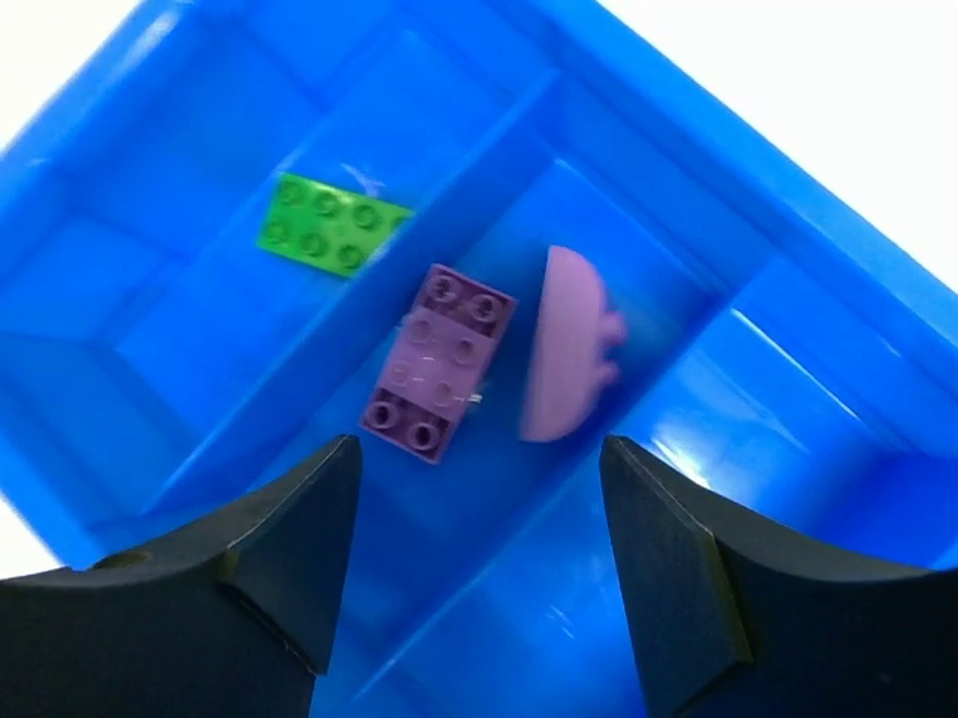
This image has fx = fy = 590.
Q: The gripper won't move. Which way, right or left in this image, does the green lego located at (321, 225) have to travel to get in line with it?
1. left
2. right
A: 2
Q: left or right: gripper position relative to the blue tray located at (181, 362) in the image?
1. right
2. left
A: 1
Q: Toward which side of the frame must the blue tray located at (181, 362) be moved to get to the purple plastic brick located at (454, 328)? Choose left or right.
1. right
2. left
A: 1
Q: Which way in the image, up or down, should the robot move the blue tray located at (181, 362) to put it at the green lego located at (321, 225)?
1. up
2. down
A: 1
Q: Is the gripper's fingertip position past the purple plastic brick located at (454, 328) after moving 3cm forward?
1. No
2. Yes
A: 1
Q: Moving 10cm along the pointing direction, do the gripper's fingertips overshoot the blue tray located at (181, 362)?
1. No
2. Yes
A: 2
